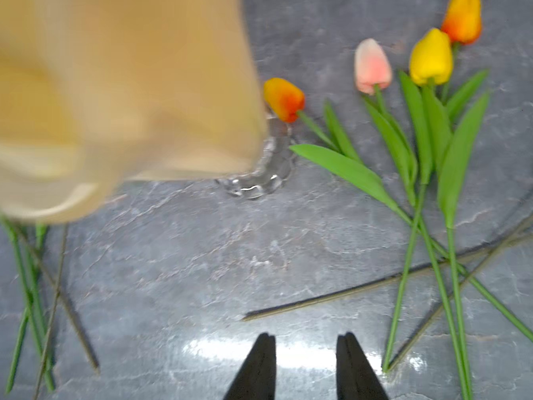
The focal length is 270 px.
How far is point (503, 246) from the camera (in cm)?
23.5
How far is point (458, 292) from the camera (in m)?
0.232
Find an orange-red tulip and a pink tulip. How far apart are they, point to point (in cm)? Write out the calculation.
Orange-red tulip: at (284, 100), depth ≈ 25.3 cm
Pink tulip: at (373, 64), depth ≈ 24.7 cm
Difference in the image plane ≈ 8.8 cm
Depth difference = 25.3 - 24.7 = 0.6 cm
Straight-line distance = √(difference in the image plane² + depth difference²) = √(8.8² + 0.6²) = 8.8 cm
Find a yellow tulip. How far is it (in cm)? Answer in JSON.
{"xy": [431, 56], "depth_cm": 23.6}
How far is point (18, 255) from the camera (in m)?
0.308
